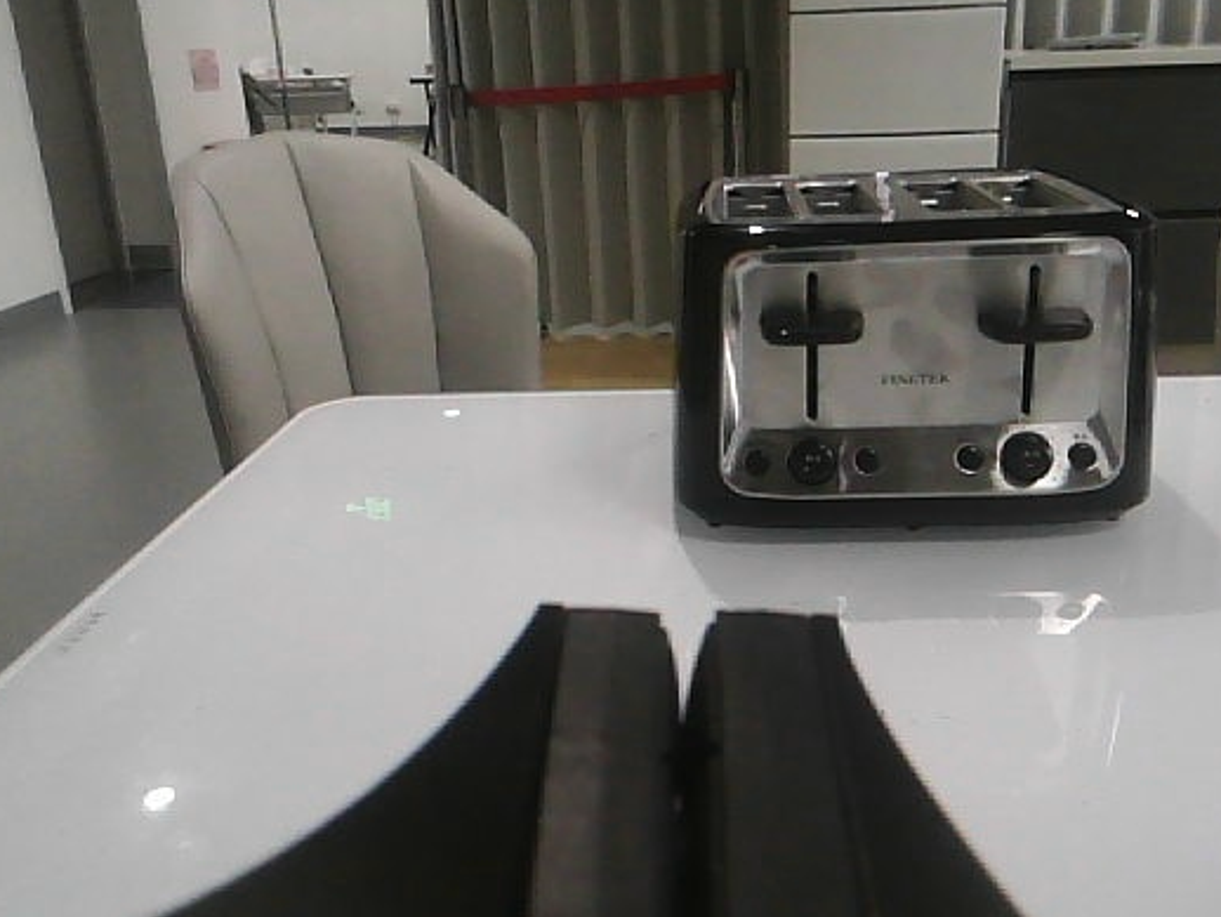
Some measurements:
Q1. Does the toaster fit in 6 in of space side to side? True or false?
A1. False

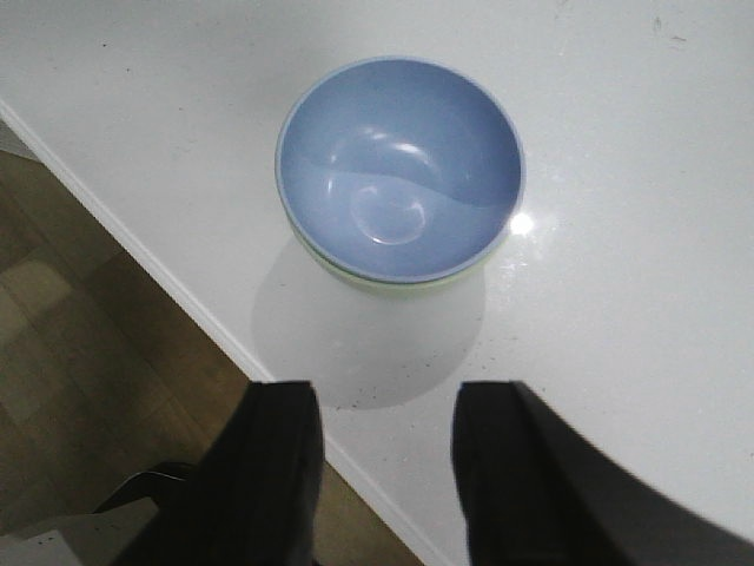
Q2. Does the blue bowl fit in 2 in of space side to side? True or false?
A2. False

